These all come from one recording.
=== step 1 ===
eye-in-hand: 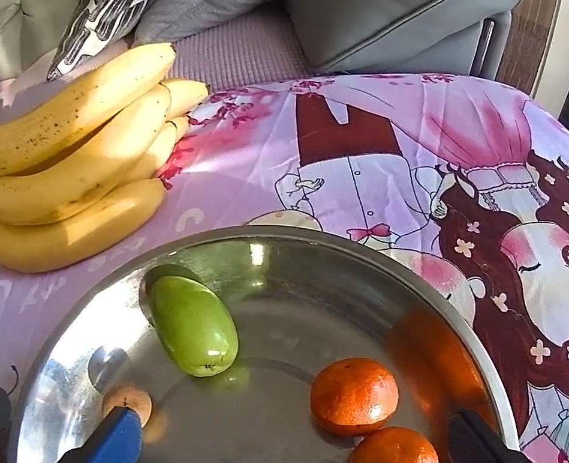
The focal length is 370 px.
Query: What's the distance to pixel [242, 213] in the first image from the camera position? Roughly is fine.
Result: around 0.25 metres
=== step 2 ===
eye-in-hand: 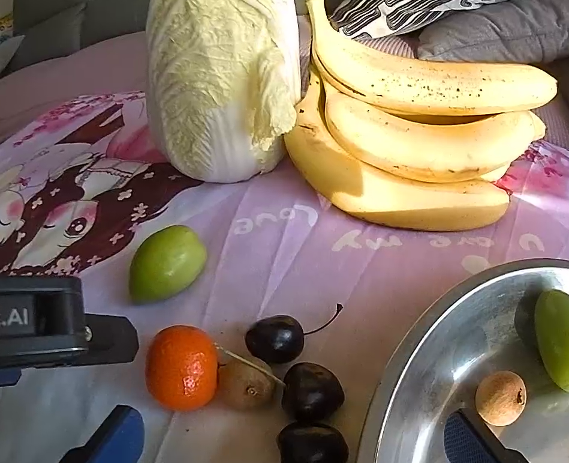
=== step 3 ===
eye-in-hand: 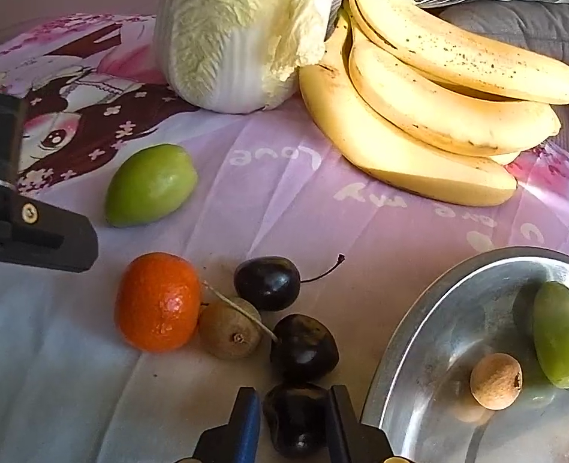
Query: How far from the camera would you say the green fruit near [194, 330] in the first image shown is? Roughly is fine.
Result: around 0.16 metres
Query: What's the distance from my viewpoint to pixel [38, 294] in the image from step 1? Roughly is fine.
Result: around 0.22 metres
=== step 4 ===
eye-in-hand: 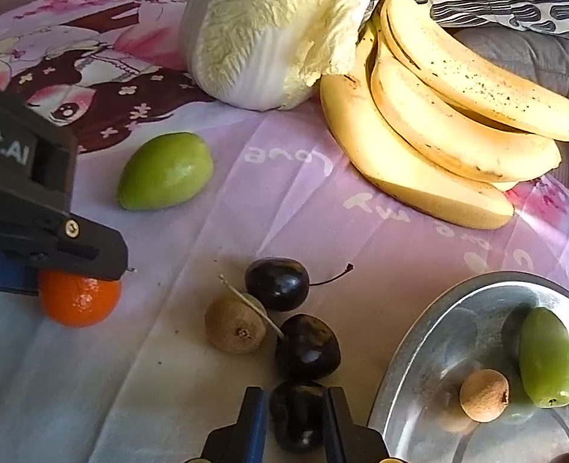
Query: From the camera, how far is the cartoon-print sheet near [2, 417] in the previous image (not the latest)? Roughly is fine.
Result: around 0.11 metres
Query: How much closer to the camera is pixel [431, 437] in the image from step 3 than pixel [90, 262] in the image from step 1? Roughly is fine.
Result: 0.11 metres
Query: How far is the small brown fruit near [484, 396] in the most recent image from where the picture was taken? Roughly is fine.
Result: around 0.14 metres
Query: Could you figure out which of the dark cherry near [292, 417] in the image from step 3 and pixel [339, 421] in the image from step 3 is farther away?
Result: the dark cherry near [292, 417] in the image from step 3
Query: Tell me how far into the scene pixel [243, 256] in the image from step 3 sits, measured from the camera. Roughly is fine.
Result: around 0.18 metres
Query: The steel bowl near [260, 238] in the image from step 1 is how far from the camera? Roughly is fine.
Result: around 0.19 metres
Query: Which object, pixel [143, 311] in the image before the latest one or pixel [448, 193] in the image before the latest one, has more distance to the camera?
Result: pixel [448, 193] in the image before the latest one
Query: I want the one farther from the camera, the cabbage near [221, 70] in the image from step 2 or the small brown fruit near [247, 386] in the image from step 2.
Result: the cabbage
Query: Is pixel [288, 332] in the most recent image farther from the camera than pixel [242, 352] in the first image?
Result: no
